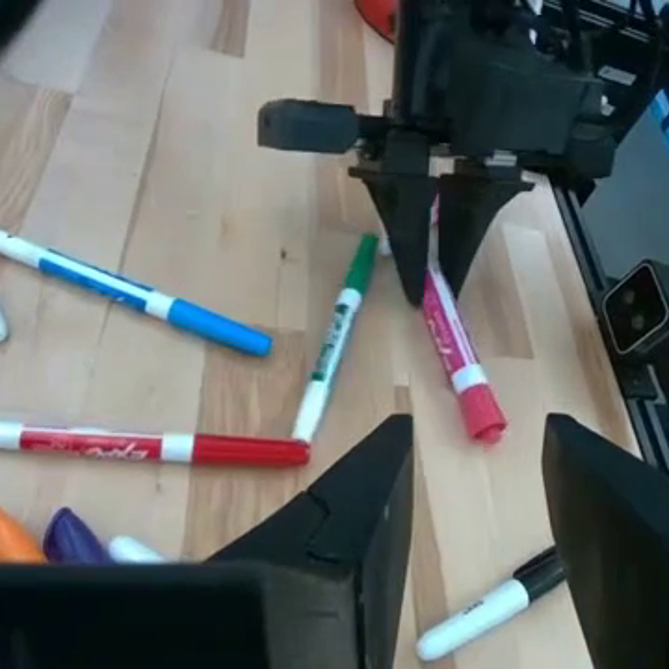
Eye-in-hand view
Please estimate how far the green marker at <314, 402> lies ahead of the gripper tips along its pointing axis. Approx. 0.148 meters.
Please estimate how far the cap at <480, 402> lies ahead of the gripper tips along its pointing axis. Approx. 0.167 meters.
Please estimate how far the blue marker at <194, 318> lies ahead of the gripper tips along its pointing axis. Approx. 0.161 meters.
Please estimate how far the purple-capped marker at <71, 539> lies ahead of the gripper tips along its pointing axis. Approx. 0.071 meters.
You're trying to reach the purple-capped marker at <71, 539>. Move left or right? That's left.
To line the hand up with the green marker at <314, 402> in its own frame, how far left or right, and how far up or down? The in-plane displacement from the gripper axis to the green marker at <314, 402> amounts to 0.061 meters left and 0.063 meters down.
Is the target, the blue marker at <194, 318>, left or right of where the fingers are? Confirmed: left.
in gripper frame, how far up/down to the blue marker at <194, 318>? The up/down offset of the blue marker at <194, 318> from the tool axis, in the gripper's frame, is 0.028 meters down.
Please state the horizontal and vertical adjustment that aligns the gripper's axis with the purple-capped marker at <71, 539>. Move the gripper 0.132 meters left and 0.078 meters down.
